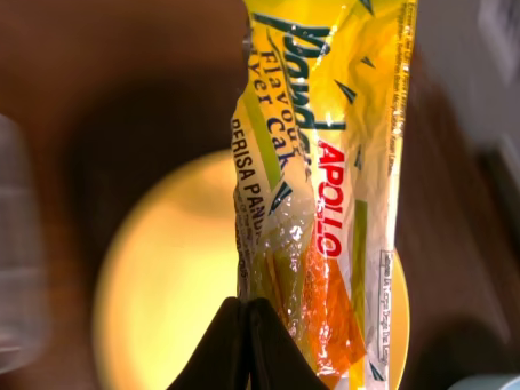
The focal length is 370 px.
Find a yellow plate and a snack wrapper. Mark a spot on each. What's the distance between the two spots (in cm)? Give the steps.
Yellow plate: pixel (168, 270), depth ≈ 21.6 cm
Snack wrapper: pixel (319, 116), depth ≈ 10.2 cm
Offset across the image ≈ 9.4 cm
Depth offset = 21.6 - 10.2 = 11.4 cm
Distance = sqrt(offset across the image^2 + depth offset^2) = sqrt(9.4^2 + 11.4^2) = 14.8 cm
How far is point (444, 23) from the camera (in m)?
0.311
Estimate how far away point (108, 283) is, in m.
0.189
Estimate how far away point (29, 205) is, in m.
0.202
